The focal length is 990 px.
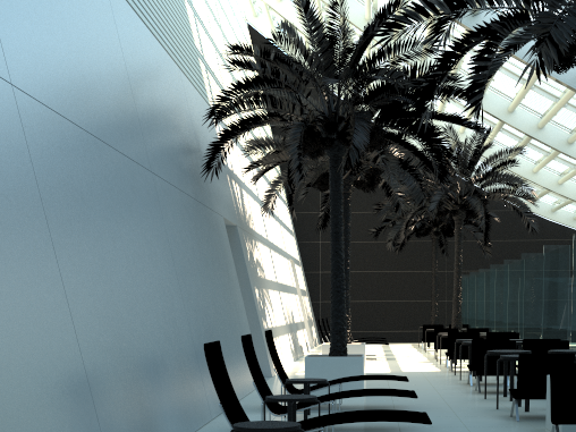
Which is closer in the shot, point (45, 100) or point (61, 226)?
point (61, 226)

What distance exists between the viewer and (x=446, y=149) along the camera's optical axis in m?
18.4

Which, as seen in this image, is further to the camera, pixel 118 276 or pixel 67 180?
pixel 118 276

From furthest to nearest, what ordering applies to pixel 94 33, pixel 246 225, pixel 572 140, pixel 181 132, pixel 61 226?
pixel 572 140, pixel 246 225, pixel 181 132, pixel 94 33, pixel 61 226

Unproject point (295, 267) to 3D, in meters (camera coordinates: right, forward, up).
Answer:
(0.27, 37.14, -1.89)

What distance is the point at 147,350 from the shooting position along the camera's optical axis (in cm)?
1031

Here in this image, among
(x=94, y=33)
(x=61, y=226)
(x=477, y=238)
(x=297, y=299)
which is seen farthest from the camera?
(x=477, y=238)

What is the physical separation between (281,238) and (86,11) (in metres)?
22.1

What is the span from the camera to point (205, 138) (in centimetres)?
1973

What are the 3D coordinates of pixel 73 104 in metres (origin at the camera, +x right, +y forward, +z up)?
(-2.05, 10.02, 1.02)

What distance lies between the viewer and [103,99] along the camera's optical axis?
11.5 m

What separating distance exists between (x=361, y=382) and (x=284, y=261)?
1581 cm

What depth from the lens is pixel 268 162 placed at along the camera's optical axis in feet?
73.4

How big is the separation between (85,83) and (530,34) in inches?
218

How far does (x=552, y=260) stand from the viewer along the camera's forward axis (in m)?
19.2

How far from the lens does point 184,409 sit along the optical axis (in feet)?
37.0

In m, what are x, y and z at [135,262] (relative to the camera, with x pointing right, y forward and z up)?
(-1.64, 10.85, -0.51)

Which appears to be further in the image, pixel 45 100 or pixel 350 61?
pixel 350 61

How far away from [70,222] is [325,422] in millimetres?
2839

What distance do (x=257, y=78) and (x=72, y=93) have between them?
7606 millimetres

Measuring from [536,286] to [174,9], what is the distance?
950 centimetres

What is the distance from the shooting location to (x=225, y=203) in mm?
20242

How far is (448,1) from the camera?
11.7 m
